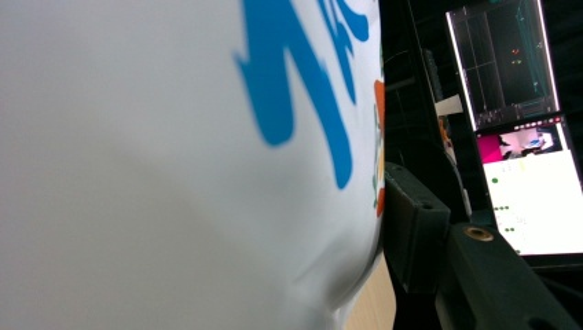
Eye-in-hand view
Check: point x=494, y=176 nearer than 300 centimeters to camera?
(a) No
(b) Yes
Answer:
b
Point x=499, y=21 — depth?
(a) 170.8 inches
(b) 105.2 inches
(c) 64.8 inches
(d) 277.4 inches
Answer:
c
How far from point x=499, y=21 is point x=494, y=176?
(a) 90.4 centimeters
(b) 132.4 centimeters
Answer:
a
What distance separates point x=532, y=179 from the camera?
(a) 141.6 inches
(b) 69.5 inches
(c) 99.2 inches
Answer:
b
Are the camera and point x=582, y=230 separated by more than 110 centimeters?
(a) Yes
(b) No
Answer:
a
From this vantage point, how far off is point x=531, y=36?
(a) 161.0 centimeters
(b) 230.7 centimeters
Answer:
a
